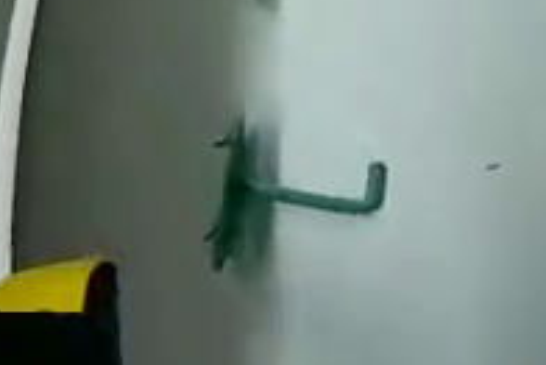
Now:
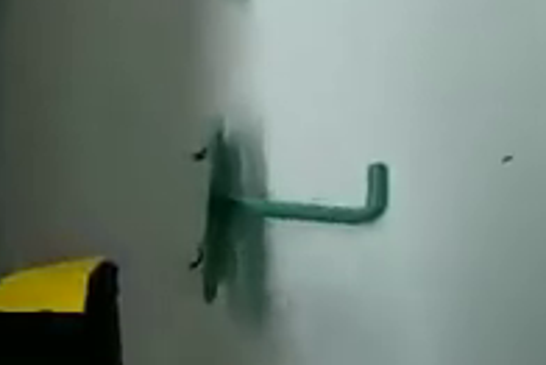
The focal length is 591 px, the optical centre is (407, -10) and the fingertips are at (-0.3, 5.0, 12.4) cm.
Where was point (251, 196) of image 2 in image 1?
[264, 181]
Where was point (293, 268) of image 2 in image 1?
[299, 250]
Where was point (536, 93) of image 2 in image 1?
[530, 108]
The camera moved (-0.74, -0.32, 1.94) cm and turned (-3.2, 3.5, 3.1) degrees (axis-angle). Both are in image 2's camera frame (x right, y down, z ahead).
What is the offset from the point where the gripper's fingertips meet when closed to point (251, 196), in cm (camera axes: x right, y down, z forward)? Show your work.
Same point in image 1: (264, 181)
Lens distortion: large, but it has little effect on this depth
Without the rotation = (264, 181) rotated by (3.2, -3.5, -3.1) degrees = (238, 156)
Shift in y = 156 - 196 = -40 px
Pixels from centre = 156 - (-10) = 166 px
Depth = (focal length * move down - pixels from centre * move ahead) / shift = (591 * (-0.32) - 166 * 1.94) / (-40) = (-189.12 - 322.04) / (-40) = -511.16 / (-40) = 12.8 cm
Right of the camera ≈ -3.6 cm
Down from the camera ≈ 4.8 cm
Offset = (right, down, depth) - fingertips = (-3.6, 4.8, 12.8) - (-0.3, 5.0, 12.4) = (-3.3, -0.2, 0.4) cm
Would the fingertips close on that exact spot? maybe
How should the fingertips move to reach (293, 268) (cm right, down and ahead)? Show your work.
Same point in image 1: (299, 250)
Lens distortion: large, but it has little effect on this depth
Without the rotation = (299, 250) rotated by (3.2, -3.5, -3.1) degrees = (277, 221)
Shift in y = 221 - 268 = -47 px
Pixels from centre = 221 - (-10) = 231 px
Depth = (focal length * move down - pixels from centre * move ahead) / shift = (591 * (-0.32) - 231 * 1.94) / (-47) = (-189.12 - 448.14) / (-47) = -637.26 / (-47) = 13.6 cm
Right of the camera ≈ -2.9 cm
Down from the camera ≈ 7.1 cm
Offset = (right, down, depth) - fingertips = (-2.9, 7.1, 13.6) - (-0.3, 5.0, 12.4) = (-2.6, 2.1, 1.2) cm
Would the fingertips close on that exact spot? no
